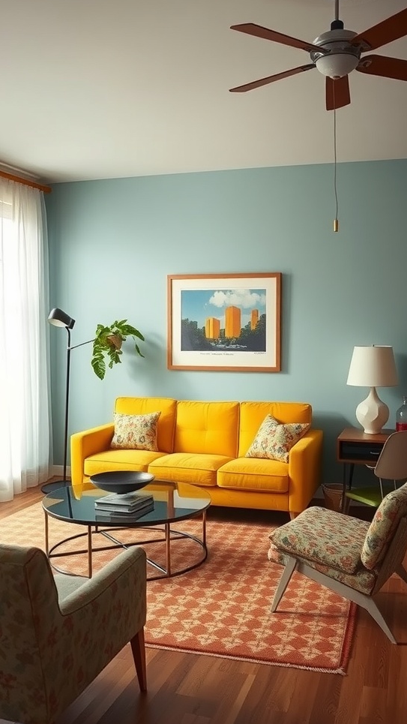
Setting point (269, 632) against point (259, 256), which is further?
point (259, 256)

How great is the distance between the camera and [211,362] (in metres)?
5.97

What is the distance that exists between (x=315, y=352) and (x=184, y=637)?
3031 mm

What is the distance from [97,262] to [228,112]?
94.7 inches

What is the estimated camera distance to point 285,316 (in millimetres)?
5774

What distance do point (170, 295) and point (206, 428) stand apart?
124 cm

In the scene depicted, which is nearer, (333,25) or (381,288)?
(333,25)

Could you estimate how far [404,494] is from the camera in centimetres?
299

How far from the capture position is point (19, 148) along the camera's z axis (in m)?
5.21

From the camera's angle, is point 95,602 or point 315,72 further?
point 315,72

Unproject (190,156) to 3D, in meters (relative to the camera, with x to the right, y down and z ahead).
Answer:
(-0.10, -1.62, 5.39)

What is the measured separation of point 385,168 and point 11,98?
2936mm

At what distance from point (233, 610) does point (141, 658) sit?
0.88 m

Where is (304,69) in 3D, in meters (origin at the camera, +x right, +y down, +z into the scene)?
(0.41, -1.17, 2.75)

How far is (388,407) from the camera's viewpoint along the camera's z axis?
217 inches

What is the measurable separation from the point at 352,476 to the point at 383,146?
8.37 ft

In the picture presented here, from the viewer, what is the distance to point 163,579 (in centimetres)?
391

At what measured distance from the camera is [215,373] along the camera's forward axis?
19.7 feet

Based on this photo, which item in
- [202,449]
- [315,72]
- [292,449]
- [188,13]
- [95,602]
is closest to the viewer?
[95,602]

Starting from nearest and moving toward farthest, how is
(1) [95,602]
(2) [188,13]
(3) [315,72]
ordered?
(1) [95,602]
(2) [188,13]
(3) [315,72]

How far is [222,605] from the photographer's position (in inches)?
140

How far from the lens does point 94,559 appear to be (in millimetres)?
4222

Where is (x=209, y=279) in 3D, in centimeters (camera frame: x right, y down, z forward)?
(5, -71, 592)
